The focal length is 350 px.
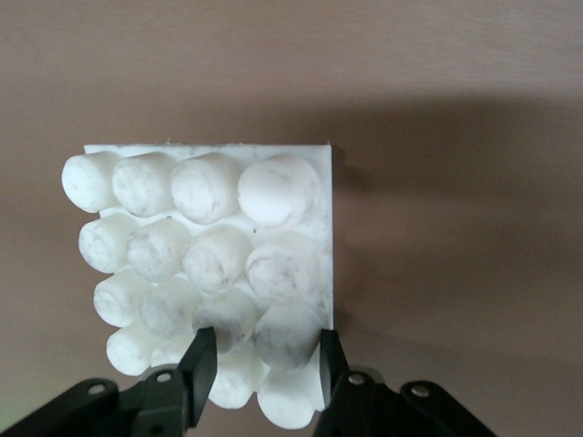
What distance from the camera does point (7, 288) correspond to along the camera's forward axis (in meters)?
0.262

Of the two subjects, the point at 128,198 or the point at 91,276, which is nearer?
the point at 128,198

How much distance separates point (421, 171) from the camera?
0.128 metres

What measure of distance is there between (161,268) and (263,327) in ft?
0.173

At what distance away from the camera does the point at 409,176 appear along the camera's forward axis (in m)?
0.130

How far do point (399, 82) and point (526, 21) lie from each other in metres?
0.038

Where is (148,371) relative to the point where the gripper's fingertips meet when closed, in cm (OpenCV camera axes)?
(-6.1, 1.5, 0.8)

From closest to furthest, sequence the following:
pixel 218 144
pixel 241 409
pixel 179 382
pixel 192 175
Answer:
pixel 179 382 < pixel 192 175 < pixel 218 144 < pixel 241 409

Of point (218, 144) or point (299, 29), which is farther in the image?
point (218, 144)

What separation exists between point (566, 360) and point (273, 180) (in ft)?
0.406

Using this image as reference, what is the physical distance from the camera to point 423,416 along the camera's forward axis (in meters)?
0.097

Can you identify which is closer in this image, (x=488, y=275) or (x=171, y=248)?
(x=488, y=275)

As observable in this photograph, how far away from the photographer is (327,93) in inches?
5.11

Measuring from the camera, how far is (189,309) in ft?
0.525

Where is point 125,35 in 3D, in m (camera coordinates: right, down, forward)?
(-0.075, -0.082, 0.156)

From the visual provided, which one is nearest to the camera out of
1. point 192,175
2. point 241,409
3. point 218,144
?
point 192,175

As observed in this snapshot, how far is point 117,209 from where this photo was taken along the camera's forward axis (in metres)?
0.170

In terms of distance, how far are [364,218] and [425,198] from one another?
0.024 metres

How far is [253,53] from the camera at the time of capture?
136 mm

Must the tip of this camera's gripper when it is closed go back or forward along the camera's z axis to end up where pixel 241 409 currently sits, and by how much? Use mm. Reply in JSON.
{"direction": "forward", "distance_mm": 40}

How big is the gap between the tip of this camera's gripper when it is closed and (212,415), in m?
0.088

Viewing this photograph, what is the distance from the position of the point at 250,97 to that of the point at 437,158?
0.249 feet

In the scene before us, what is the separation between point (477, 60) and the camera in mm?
109

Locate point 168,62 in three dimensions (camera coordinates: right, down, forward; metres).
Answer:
(-0.055, -0.069, 0.153)

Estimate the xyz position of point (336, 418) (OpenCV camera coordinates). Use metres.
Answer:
(0.011, 0.051, 0.091)

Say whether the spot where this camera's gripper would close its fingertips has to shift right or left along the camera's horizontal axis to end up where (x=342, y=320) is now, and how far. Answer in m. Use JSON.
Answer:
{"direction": "right", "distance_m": 0.033}

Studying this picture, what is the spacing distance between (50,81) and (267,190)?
0.476 ft
